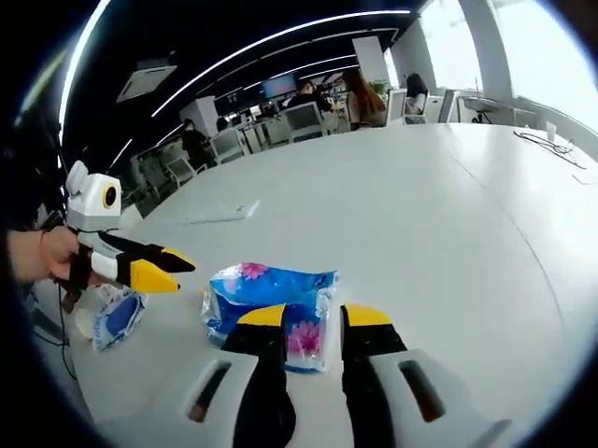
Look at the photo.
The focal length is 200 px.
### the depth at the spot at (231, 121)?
It's about 3.008 metres away.

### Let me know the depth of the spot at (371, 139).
Close to 0.622 metres.

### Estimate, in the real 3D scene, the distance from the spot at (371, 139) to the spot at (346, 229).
Close to 0.481 metres.

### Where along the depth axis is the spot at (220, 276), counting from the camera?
It's about 0.203 metres away.

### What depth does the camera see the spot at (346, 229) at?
Depth: 0.272 metres.

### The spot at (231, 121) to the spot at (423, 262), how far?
About 3.645 metres.

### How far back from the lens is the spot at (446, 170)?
Its depth is about 0.327 metres.

